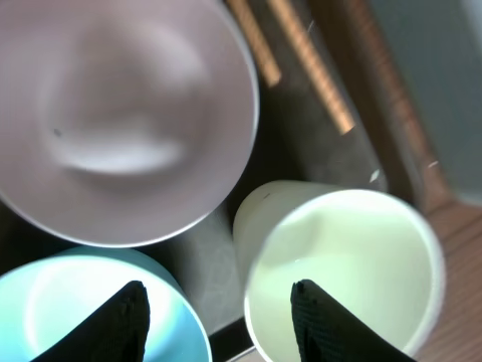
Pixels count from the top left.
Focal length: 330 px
forward distance from the jaw tips along the gripper's pointing direction to the light blue bowl near x=35, y=303:
7 centimeters
fingers-to-light blue bowl near x=35, y=303 vertical offset, tool frame:
8 centimeters down
left/right shift for the light blue bowl near x=35, y=303:
11 centimeters left
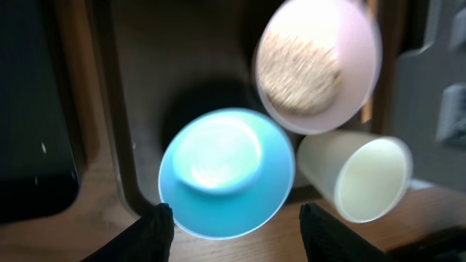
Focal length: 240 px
forward distance from the jaw tips along the gripper's pointing direction to the white cup near x=332, y=159:
11 centimeters
left/right shift for the white cup near x=332, y=159:
9 centimeters right
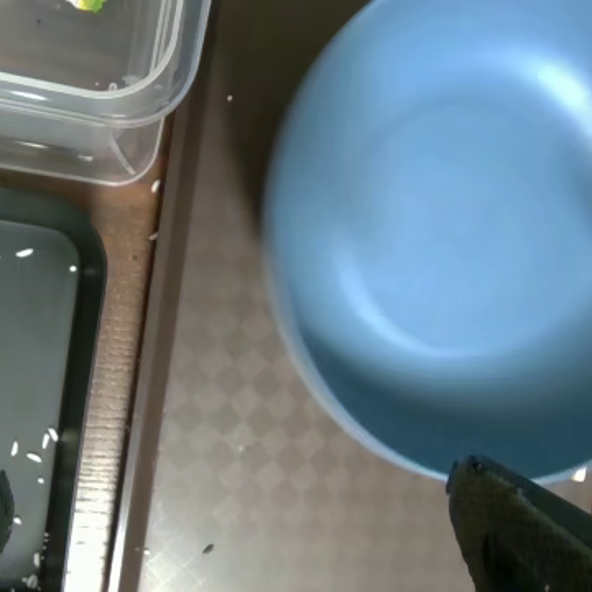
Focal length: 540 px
forward distance from the jaw tips along the gripper's pointing direction to the light blue bowl near x=497, y=337:
15 centimeters
left/right shift for the light blue bowl near x=497, y=337:
13 centimeters right
